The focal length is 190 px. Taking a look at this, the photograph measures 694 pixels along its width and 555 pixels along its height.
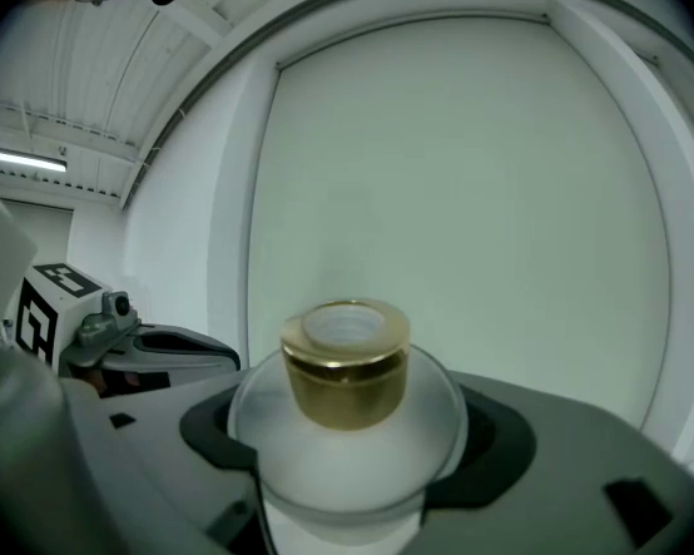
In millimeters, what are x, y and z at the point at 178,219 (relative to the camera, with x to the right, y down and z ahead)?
(-744, -254, 654)

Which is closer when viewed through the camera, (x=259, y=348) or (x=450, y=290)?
(x=450, y=290)

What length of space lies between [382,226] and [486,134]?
0.382m

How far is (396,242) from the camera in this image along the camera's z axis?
446mm

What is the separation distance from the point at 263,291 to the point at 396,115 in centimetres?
69.0

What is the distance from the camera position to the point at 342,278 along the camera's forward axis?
495mm

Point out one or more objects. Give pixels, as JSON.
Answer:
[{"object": "gold cap", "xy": [346, 366]}, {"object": "frosted white round bottle", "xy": [348, 435]}]

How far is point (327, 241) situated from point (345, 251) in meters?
0.062

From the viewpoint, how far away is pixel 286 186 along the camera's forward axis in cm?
58.7

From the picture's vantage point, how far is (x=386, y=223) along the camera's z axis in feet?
1.497

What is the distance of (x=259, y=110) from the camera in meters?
0.634

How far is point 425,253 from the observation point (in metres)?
0.419

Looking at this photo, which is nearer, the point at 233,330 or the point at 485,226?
the point at 485,226

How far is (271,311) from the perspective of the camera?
1.914 ft

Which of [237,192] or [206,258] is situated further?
[237,192]

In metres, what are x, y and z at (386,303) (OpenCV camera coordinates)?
(0.092, 0.062, 0.436)

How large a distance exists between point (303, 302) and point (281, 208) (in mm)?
319

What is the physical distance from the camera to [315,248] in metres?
0.531
